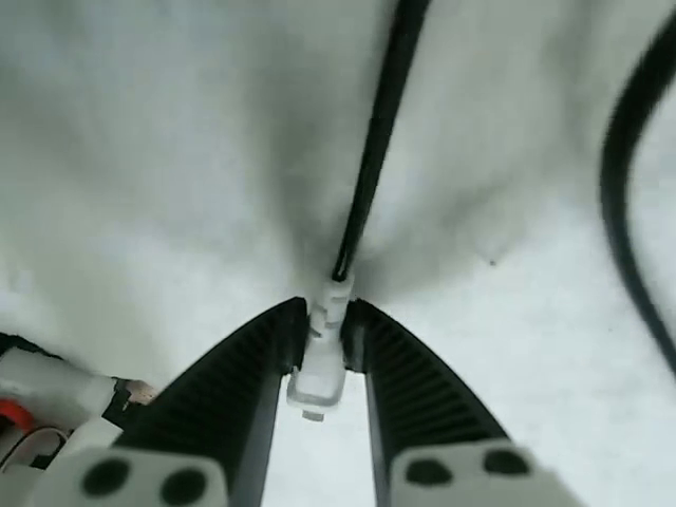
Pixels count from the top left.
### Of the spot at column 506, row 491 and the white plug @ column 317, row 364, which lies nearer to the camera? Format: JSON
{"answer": "spot at column 506, row 491"}

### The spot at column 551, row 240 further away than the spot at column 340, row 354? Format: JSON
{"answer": false}

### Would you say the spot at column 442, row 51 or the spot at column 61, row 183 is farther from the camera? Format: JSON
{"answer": "spot at column 61, row 183"}

